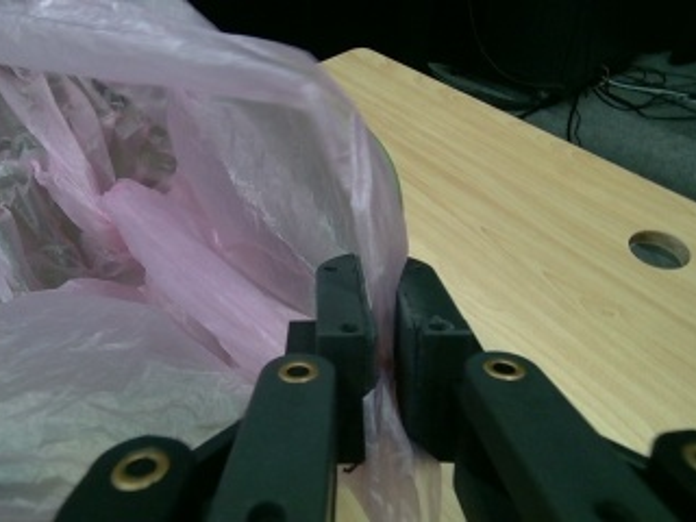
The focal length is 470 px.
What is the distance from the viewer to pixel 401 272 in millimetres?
104

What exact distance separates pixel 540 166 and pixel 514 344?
245mm

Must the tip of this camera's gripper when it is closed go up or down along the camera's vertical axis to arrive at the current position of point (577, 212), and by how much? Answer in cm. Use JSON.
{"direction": "up", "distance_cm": 5.6}

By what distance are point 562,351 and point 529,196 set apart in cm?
18.8

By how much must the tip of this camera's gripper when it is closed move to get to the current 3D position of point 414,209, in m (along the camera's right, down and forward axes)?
(0.064, -0.060, 0.387)

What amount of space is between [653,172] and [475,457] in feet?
5.65

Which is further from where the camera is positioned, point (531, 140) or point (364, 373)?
point (531, 140)

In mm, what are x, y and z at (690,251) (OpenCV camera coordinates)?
(310, -9, 436)

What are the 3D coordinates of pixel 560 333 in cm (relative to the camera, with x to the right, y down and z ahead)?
(17.1, 5.9, 38.6)

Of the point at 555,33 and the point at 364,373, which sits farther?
the point at 555,33

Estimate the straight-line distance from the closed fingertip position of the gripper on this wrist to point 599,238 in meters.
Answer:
0.41

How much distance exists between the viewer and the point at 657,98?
1.76 m

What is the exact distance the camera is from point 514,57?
1.63 metres

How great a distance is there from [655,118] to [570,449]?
6.568ft

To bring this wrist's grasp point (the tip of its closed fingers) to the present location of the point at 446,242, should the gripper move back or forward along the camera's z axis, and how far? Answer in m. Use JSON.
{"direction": "forward", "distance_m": 0.351}

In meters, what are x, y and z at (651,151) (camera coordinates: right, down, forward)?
(0.984, -0.357, 1.560)

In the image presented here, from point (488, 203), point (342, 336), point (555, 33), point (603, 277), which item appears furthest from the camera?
point (555, 33)

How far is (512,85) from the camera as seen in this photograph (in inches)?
67.39

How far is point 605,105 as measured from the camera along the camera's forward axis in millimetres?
1756

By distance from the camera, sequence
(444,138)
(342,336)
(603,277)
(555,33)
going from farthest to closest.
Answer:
(555,33) → (444,138) → (603,277) → (342,336)

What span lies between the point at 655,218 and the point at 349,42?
1367 mm

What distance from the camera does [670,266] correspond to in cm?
42.7

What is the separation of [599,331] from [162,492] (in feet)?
1.32

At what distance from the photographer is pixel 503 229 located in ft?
1.54

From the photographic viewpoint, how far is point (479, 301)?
1.358 ft

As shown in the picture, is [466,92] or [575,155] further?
[466,92]

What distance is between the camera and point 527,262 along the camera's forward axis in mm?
441
